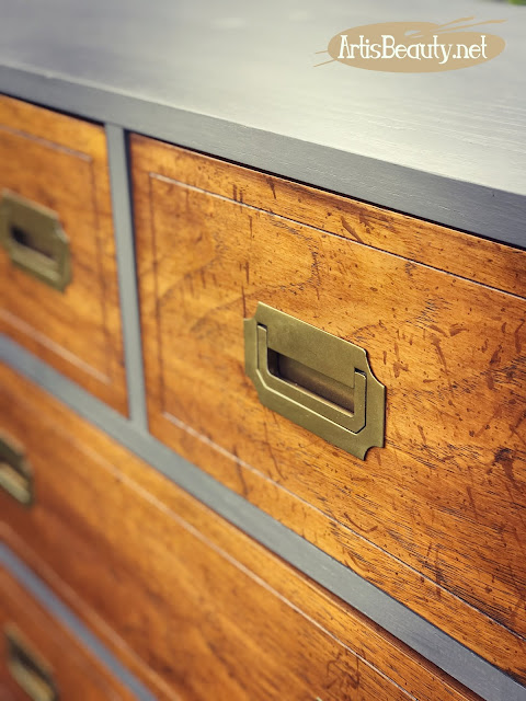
Prompt: Give me a length estimate for the gray vertical divider strip seen at <126, 273>.
Response: The length of the gray vertical divider strip seen at <126, 273> is about 185mm.

Prompt: Whats the length of the brass hardware plate seen at <315, 380>
Response: The overall length of the brass hardware plate seen at <315, 380> works out to 95mm.

Prompt: How far is the brass hardware plate seen at <315, 380> located from the gray vertical divider strip seen at <126, 273>?
Response: As the crow flies, the brass hardware plate seen at <315, 380> to the gray vertical divider strip seen at <126, 273> is 155mm.

Prompt: Give the depth of the brass hardware plate seen at <315, 380> relative to the camera.
Response: In camera coordinates, the brass hardware plate seen at <315, 380> has a depth of 592mm.

